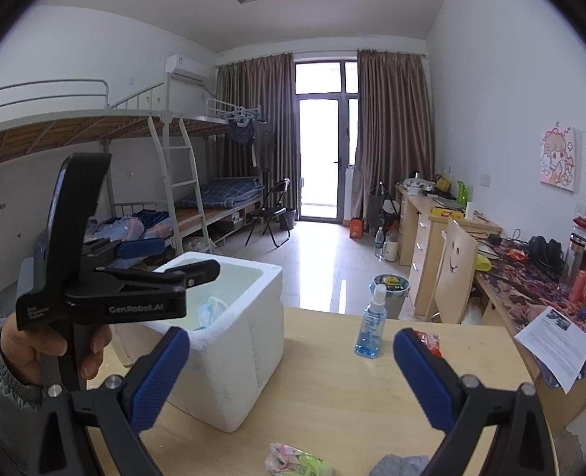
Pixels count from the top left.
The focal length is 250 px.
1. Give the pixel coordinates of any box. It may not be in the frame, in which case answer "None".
column 242, row 346
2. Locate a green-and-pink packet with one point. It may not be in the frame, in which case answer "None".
column 300, row 468
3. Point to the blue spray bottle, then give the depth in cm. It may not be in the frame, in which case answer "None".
column 372, row 326, 35.1 cm
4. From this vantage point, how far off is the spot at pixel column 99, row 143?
182.0 cm
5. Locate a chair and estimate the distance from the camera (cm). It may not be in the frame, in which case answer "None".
column 457, row 274, 77.4 cm
